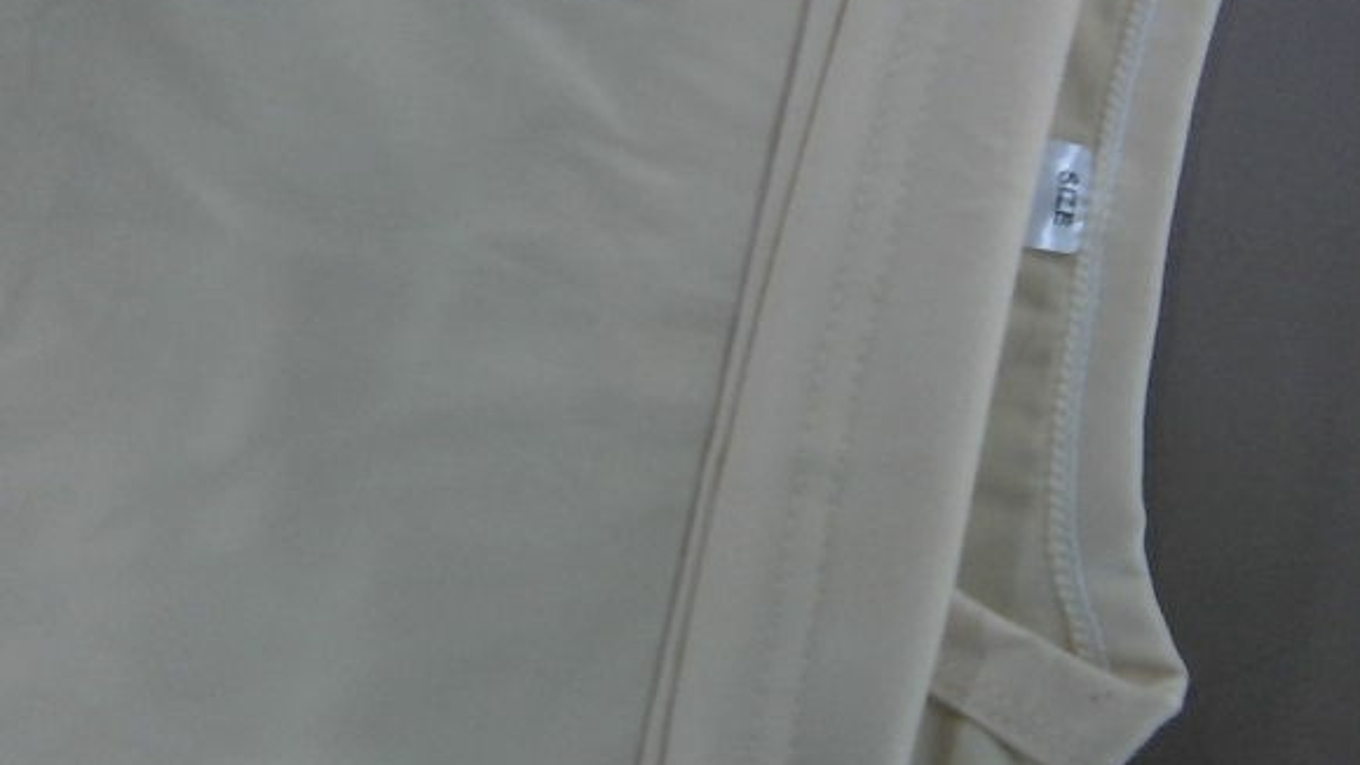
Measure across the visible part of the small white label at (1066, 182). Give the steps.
True size ≈ 2.0 cm
Endpoints: (1052, 252), (1074, 144)
Apparent size = √((1074 − 1052)² + (252 − 144)²) = 110 px
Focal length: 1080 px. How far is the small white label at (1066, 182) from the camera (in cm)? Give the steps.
Distance = focal length × true size / apparent size = 1080 × 2.0 / 110 = 19.6 cm
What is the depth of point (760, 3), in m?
0.20
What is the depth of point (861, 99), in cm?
19.1
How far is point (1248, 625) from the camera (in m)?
0.19
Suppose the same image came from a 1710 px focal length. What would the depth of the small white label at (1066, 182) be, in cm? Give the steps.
Distance = focal length × true size / apparent size = 1710 × 2.0 / 110 = 31.1 cm
